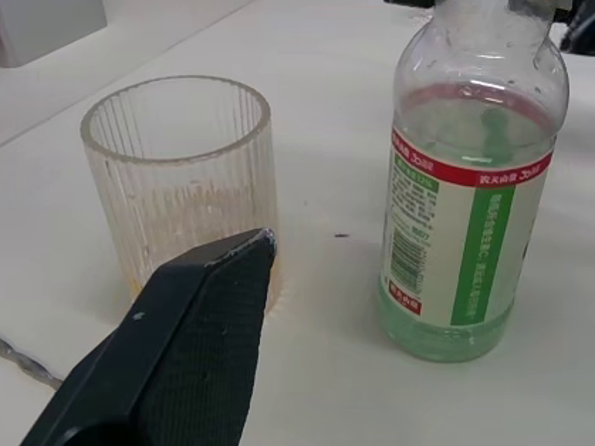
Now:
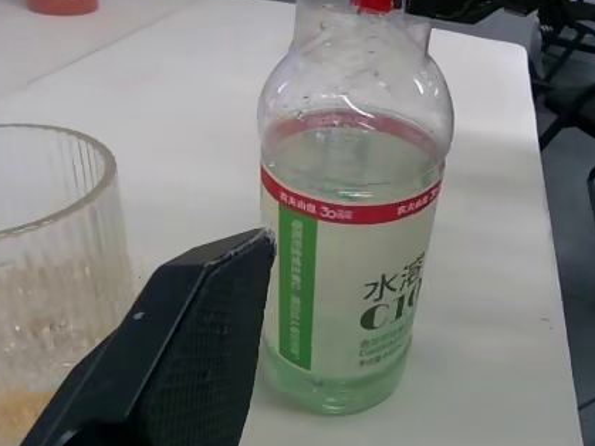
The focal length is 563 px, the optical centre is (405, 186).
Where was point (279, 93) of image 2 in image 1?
[414, 64]
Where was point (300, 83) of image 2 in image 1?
[434, 57]
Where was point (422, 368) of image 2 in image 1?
[523, 319]
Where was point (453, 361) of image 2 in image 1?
[552, 315]
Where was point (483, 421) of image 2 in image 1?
[578, 370]
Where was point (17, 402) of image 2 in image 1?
hidden
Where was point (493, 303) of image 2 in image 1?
[593, 265]
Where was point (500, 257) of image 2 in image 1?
out of view
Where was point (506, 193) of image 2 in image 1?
out of view
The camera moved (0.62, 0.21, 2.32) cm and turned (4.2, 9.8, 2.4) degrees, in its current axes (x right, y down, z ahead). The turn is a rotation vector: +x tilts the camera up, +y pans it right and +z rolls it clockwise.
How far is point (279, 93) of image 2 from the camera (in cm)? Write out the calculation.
Same point in image 1: (414, 64)
Lens distortion: small
With the camera's turn undone = (414, 64) rotated by (-4.2, -9.8, -2.4) degrees = (313, 107)
Shift in x = 313 - 279 = 34 px
Pixels from centre = 313 - 405 = -92 px
Depth = (focal length · move right - pixels from centre · move ahead) / shift = (563 · 0.62 - (-92) · 2.32) / 34 = (349.06 - (-213.44)) / 34 = 562.5 / 34 = 16.5 cm
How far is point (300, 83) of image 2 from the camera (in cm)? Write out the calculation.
Same point in image 1: (434, 57)
Lens distortion: small
With the camera's turn undone = (434, 57) rotated by (-4.2, -9.8, -2.4) degrees = (333, 100)
Shift in x = 333 - 300 = 33 px
Pixels from centre = 333 - 405 = -72 px
Depth = (focal length · move right - pixels from centre · move ahead) / shift = (563 · 0.62 - (-72) · 2.32) / 33 = (349.06 - (-167.04)) / 33 = 516.1 / 33 = 15.6 cm
